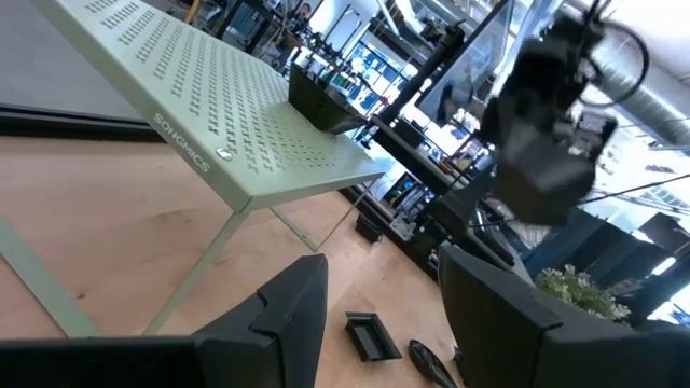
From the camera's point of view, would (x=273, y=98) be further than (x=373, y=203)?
No

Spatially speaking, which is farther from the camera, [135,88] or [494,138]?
[494,138]

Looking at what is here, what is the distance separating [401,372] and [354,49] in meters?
3.82

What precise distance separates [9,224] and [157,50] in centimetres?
15.7

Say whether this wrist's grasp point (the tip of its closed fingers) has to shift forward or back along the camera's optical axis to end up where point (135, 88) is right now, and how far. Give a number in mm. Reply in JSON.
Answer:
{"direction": "forward", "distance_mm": 62}

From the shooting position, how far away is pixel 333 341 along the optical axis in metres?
0.37

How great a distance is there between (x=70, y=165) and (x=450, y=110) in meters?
0.40

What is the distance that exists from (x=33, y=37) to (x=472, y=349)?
8.374 feet

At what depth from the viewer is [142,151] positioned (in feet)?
1.33

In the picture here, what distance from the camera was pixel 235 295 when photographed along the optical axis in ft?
1.07

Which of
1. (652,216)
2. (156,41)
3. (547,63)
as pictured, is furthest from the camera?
(652,216)

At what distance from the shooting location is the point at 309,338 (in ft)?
0.26

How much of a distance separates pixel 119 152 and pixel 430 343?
1.549ft

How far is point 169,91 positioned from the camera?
18.9cm

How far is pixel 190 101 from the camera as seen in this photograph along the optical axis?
0.20 meters

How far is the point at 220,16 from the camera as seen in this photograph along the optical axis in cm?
334.9

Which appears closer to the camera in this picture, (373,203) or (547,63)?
(547,63)

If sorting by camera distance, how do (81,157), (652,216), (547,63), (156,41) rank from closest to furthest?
(156,41), (81,157), (547,63), (652,216)

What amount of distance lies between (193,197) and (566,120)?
0.42m

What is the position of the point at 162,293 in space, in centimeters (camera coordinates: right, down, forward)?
(-14.7, 7.6, 27.4)

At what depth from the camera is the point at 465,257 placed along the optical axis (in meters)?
0.09

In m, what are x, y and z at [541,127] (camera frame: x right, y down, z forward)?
(0.206, -0.074, 0.368)

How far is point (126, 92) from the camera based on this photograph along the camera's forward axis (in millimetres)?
173

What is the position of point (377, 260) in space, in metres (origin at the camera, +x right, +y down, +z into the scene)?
(0.053, 0.111, 0.624)

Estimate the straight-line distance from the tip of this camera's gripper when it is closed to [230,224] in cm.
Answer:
9.8

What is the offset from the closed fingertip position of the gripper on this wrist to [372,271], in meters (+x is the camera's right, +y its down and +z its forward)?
(0.030, 0.101, 0.463)

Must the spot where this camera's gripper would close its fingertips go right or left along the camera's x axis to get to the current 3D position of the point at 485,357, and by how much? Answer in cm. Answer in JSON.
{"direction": "right", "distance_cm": 2.1}
